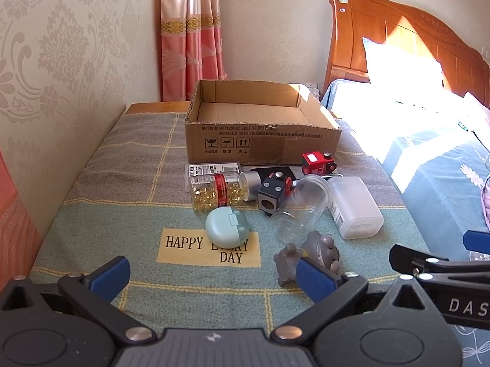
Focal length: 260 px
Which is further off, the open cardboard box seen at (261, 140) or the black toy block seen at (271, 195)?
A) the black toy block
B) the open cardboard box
B

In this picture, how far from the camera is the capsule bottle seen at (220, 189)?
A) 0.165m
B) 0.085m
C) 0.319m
C

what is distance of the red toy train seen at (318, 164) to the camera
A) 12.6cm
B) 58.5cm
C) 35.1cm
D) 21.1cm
C

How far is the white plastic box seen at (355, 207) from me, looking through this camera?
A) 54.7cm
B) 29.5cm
B

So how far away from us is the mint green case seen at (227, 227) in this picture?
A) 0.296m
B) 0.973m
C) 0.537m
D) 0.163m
A

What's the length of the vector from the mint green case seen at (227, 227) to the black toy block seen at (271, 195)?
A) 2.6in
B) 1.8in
A

